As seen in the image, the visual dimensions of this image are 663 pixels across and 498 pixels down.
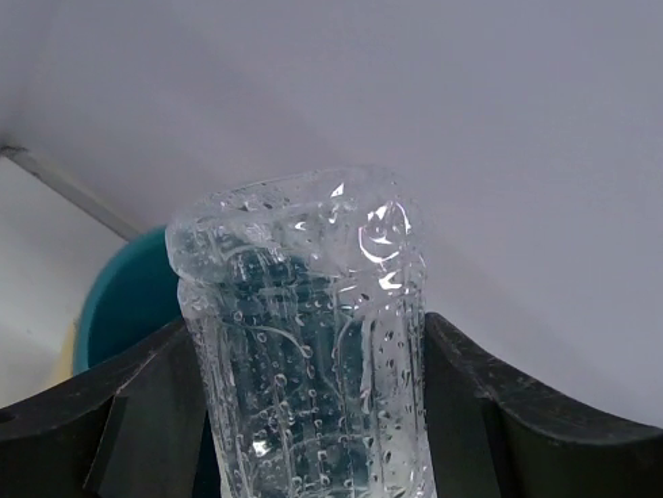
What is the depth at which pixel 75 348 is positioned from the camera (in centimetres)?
30.4

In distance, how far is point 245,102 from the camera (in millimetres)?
593

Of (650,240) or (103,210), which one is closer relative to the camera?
(650,240)

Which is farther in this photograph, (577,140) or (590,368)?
(590,368)

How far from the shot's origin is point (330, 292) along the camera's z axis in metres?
0.135

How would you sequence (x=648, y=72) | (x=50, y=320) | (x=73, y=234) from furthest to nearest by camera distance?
(x=73, y=234) > (x=50, y=320) > (x=648, y=72)

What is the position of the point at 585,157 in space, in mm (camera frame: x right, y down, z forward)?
(265, -95, 550)

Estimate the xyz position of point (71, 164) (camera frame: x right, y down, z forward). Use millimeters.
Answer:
(-343, -111, 699)

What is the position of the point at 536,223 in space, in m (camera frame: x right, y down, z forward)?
(0.237, -0.029, 0.610)

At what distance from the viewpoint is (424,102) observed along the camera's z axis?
1.807 ft

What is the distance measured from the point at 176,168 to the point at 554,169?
1.459 ft

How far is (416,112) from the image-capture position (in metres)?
0.560

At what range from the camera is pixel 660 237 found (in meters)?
0.589

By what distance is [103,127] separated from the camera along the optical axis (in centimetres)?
65.4

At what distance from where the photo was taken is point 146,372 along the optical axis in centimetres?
10.4

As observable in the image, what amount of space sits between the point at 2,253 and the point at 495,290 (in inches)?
23.29

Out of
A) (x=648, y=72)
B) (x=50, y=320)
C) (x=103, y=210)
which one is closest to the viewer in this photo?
(x=648, y=72)

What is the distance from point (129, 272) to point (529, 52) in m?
0.406

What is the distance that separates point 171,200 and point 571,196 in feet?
1.613

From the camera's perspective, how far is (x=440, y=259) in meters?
0.670

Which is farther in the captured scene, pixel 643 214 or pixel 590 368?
pixel 590 368

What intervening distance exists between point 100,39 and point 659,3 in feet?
1.804

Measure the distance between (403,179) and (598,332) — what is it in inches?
13.33
